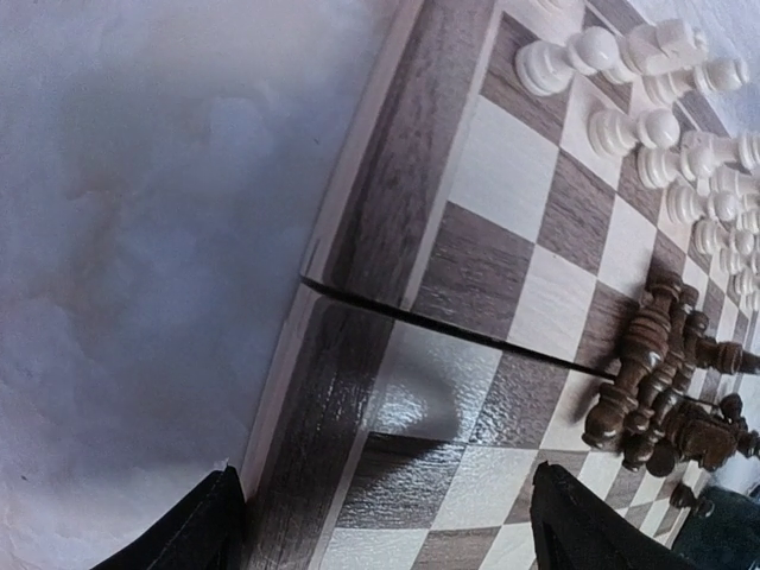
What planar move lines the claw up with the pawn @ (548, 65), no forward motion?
right: 50 millimetres, up: 99 millimetres
